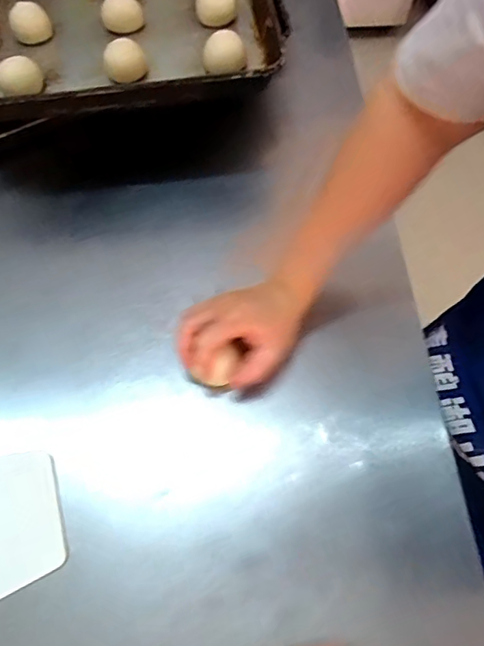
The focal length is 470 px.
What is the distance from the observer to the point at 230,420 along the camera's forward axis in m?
0.507

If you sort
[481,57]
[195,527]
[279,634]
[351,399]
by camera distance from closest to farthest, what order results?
1. [481,57]
2. [279,634]
3. [195,527]
4. [351,399]

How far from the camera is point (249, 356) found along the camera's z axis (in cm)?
48.2

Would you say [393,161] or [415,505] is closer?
[393,161]

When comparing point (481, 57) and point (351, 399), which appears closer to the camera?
point (481, 57)

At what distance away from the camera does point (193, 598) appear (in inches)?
16.38

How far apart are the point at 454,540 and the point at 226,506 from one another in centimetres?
21.2

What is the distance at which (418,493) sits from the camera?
1.567 feet

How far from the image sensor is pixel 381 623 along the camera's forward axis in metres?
0.418

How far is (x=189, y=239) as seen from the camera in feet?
2.039

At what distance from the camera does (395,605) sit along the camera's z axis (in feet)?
1.388

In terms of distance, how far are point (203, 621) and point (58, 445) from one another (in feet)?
0.716

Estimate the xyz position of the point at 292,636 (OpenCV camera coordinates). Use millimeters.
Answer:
(41, 263, 407)

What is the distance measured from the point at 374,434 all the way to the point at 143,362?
26.2cm

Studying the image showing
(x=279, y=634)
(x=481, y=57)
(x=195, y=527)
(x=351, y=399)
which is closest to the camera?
(x=481, y=57)

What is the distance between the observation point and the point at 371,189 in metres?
0.432

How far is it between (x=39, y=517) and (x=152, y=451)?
12.3 cm

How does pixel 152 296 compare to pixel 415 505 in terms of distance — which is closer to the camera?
pixel 415 505

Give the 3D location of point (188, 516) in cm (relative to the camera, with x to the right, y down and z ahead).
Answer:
(-5.3, 18.5, 45.5)

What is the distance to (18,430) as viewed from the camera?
1.663 ft

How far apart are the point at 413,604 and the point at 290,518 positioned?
0.397 ft

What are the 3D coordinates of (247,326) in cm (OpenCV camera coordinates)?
(0.4, 0.3, 46.7)

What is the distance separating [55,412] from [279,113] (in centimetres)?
84.6
